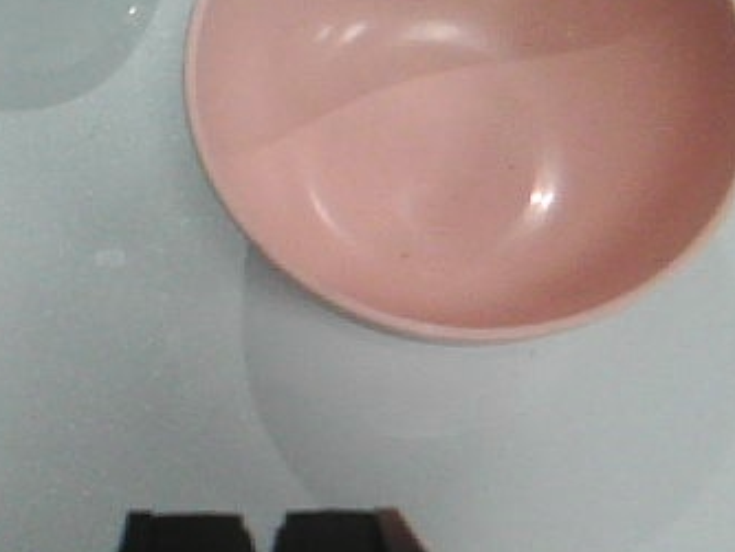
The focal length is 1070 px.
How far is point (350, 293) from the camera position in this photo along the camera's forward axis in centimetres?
27.4

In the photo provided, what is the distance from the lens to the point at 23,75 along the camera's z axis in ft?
1.032

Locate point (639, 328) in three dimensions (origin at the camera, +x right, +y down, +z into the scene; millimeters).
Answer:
(73, 14, 300)

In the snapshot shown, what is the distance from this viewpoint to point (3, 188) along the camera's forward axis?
302 millimetres

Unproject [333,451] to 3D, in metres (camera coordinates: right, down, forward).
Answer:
(-0.009, 0.046, 0.283)

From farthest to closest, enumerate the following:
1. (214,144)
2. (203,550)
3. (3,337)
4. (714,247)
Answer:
(714,247) > (3,337) > (214,144) > (203,550)

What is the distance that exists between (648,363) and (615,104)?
0.228ft

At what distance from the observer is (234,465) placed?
280 millimetres

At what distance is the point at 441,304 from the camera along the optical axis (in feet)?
0.920

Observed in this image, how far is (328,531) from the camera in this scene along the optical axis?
10.3 centimetres

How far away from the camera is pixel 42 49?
318 millimetres

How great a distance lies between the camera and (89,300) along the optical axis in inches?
11.53

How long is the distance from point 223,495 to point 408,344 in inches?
2.53

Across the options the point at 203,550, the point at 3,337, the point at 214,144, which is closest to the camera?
the point at 203,550

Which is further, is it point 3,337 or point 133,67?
point 133,67

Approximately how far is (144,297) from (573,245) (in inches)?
4.55

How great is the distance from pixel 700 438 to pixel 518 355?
0.051m

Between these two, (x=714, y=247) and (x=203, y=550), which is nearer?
(x=203, y=550)

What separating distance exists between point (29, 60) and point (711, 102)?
19.0 centimetres

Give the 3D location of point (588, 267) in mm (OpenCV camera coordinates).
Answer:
(53, -2, 269)

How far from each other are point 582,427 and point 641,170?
0.068 metres

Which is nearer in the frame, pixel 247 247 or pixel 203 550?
pixel 203 550

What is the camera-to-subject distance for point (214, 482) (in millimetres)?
278
